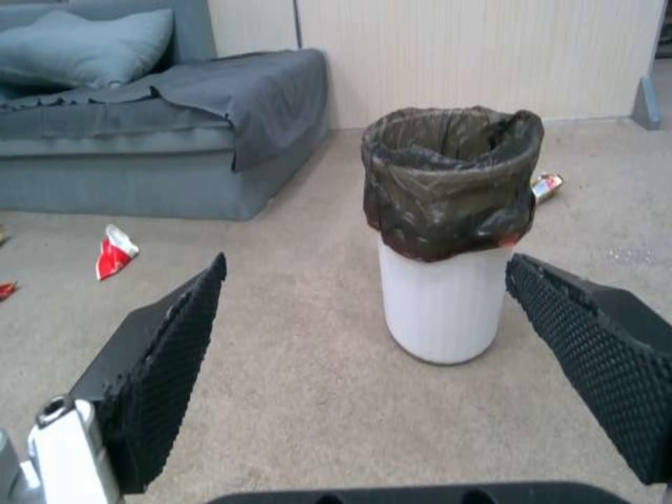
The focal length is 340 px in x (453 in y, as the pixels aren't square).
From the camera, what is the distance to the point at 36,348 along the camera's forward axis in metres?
0.718

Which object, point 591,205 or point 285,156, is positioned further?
point 285,156

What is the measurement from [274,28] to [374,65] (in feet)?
1.618

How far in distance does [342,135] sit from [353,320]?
3.726 feet

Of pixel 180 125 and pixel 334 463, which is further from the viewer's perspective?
pixel 180 125

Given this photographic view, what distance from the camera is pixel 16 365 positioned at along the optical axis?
26.82 inches

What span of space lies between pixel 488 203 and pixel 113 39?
5.144ft

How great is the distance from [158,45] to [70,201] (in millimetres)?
623

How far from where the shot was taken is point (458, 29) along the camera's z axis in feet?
4.558

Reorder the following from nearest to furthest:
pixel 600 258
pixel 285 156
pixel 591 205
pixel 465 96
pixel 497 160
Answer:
pixel 497 160
pixel 600 258
pixel 591 205
pixel 285 156
pixel 465 96

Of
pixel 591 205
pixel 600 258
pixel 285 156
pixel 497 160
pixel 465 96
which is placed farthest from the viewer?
pixel 465 96

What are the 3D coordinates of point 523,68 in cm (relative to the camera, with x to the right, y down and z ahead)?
(78.0, -58.7, 138.5)

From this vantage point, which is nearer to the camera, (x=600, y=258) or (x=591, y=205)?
(x=600, y=258)

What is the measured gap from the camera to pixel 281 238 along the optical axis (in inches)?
37.50

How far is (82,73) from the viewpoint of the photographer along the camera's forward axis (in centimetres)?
132.5

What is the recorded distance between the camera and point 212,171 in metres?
1.046

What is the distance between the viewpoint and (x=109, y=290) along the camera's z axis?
85.7 centimetres

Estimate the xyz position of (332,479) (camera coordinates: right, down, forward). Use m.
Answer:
(-0.002, 0.210, 0.436)

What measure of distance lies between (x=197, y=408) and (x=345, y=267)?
1.295 feet

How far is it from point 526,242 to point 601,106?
37.50 inches

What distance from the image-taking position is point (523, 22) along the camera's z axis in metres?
1.315

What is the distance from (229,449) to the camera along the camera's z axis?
1.582 feet

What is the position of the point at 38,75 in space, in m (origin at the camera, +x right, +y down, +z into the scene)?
(-1.214, -0.570, 1.389)
